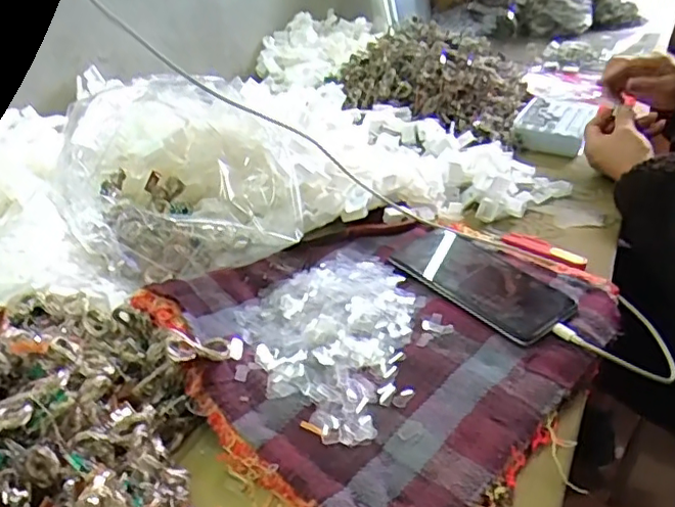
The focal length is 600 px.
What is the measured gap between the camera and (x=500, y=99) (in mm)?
938

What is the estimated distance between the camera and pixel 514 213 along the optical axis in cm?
67.2

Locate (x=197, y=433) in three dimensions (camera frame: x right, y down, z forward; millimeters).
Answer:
(-98, 127, 420)

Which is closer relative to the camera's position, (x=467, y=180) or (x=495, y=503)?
(x=495, y=503)

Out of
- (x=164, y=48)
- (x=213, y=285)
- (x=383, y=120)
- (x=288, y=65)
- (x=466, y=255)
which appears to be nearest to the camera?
(x=213, y=285)

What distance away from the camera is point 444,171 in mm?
690

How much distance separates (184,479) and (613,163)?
63.1 centimetres

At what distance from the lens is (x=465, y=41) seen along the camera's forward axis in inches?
40.17

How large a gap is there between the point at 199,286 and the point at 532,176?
43.7 cm

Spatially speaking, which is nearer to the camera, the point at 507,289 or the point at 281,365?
the point at 281,365

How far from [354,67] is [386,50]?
66mm

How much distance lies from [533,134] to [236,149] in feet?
1.437

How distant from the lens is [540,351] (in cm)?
46.3

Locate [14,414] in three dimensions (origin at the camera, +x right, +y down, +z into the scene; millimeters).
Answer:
(-188, 94, 350)

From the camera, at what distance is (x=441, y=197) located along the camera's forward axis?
26.05 inches

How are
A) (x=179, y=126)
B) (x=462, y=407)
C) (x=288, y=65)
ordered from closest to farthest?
(x=462, y=407), (x=179, y=126), (x=288, y=65)

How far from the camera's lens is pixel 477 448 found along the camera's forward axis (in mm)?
388

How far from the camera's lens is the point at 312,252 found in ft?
1.906

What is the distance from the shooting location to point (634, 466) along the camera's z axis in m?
1.203

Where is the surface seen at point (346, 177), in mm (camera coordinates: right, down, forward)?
(9, -78, 618)

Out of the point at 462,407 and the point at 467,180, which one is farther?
the point at 467,180

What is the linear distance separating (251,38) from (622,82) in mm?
630

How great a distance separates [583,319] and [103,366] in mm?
365
